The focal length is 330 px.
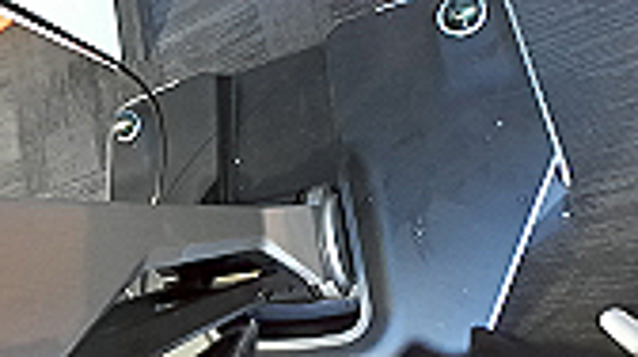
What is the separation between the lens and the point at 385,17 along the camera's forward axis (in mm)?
450

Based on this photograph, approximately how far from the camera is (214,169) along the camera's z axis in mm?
497

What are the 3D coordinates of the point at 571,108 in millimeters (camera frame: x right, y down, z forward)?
(476, -133, 599)

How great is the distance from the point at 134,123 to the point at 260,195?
26.7 centimetres

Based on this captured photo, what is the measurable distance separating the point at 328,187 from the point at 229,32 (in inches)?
25.87

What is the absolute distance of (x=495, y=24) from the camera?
39.6 centimetres

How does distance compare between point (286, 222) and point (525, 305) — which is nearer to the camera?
point (286, 222)

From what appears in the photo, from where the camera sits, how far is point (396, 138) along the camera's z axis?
0.410 metres

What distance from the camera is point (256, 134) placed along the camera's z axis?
52.4cm

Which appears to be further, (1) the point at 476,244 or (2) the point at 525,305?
(2) the point at 525,305

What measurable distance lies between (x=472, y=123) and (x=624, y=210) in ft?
1.325

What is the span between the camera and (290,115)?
0.510m

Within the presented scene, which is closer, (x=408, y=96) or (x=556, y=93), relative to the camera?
(x=408, y=96)

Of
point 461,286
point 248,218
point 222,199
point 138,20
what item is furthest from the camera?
point 138,20

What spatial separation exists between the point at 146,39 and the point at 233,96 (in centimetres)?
56.7

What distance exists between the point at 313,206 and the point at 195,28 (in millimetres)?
766

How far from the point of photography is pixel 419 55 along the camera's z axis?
42.2 centimetres

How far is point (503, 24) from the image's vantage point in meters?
0.393

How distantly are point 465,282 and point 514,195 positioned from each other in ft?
0.353

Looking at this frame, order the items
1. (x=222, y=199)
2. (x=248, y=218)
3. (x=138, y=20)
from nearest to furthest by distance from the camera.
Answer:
(x=248, y=218), (x=222, y=199), (x=138, y=20)

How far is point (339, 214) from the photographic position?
0.374 m

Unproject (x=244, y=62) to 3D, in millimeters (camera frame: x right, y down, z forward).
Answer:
(-162, -297, 827)

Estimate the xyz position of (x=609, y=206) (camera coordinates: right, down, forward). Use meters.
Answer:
(0.515, 0.044, 0.566)
